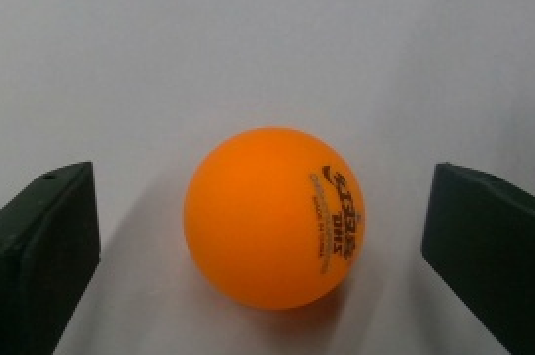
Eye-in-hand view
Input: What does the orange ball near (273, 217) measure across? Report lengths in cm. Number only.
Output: 3.6
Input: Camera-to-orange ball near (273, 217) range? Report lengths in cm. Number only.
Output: 7.9
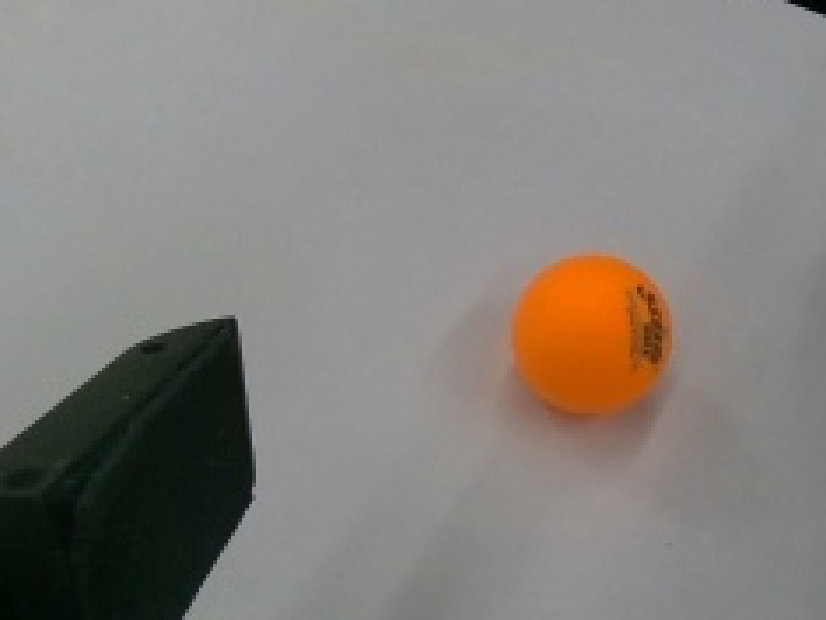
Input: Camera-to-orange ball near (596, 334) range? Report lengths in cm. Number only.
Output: 17.6
